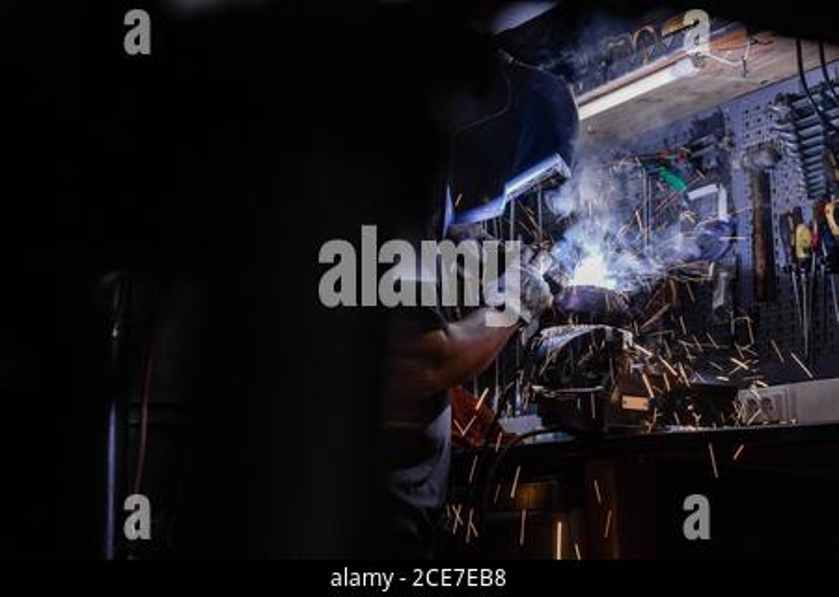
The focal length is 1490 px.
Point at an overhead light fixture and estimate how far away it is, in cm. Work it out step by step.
Pixel: (638, 88)
Opposite edges: (580, 112), (694, 64)
Size in pixels = √((694 - 580)² + (112 - 64)²) = 124 px
Real size ≈ 34.6 cm
Depth = focal length · real size / size in pixels = 1490 · 34.6 / 124 = 415.8 cm
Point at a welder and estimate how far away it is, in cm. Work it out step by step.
Pixel: (468, 346)
Opposite edges: (390, 555), (528, 69)
Size in pixels = √((528 - 390)² + (555 - 69)²) = 505 px
Real size ≈ 87.8 cm
Depth = focal length · real size / size in pixels = 1490 · 87.8 / 505 = 259.1 cm
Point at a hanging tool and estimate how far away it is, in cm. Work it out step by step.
Pixel: (761, 219)
Opposite edges: (761, 144), (765, 301)
Size in pixels = √((765 - 761)² + (301 - 144)²) = 157 px
Real size ≈ 42.5 cm
Depth = focal length · real size / size in pixels = 1490 · 42.5 / 157 = 403.3 cm
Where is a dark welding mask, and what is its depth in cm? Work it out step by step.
Pixel: (509, 142)
Opposite edges: (457, 222), (552, 75)
Size in pixels = √((552 - 457)² + (222 - 75)²) = 175 px
Real size ≈ 32.2 cm
Depth = focal length · real size / size in pixels = 1490 · 32.2 / 175 = 274.2 cm
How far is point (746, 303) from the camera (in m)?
4.057
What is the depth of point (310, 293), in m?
1.874
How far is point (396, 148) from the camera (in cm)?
190.8
